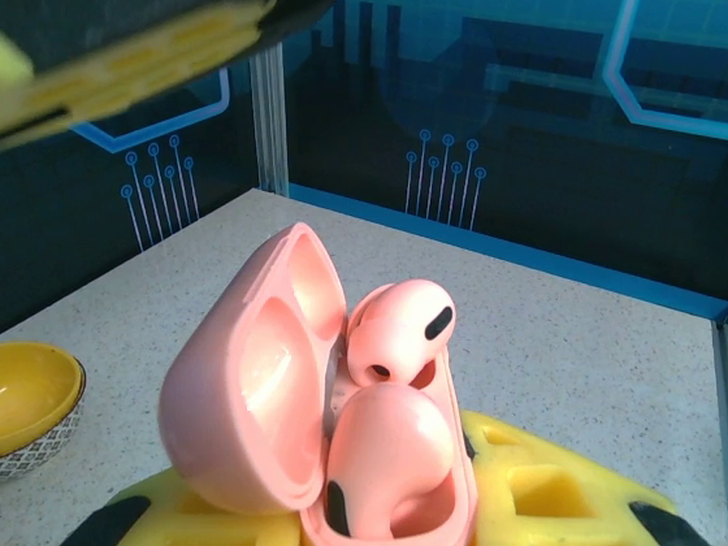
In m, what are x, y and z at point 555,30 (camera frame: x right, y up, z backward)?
(0.233, 0.294, -0.595)

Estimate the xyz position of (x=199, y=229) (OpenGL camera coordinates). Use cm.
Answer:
(-24.2, 6.4, -75.0)

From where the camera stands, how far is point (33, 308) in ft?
1.935

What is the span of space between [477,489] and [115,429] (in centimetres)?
47.6

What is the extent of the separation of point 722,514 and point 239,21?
50.3 centimetres

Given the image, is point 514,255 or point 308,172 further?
point 308,172

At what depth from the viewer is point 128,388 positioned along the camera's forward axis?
1.634 ft

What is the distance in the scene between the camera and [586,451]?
447mm

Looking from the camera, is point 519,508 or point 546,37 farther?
point 546,37

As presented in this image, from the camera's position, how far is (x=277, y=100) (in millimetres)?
818

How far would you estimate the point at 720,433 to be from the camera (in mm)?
466

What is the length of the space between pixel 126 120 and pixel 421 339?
0.661 m

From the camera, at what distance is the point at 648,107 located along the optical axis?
0.587m

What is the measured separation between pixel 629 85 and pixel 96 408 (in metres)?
0.674

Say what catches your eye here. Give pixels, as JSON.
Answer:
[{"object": "open salmon-pink charging case", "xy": [243, 377]}]

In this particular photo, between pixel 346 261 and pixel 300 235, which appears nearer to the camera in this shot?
pixel 300 235

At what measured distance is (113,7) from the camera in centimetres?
6.1

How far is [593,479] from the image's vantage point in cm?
6.5
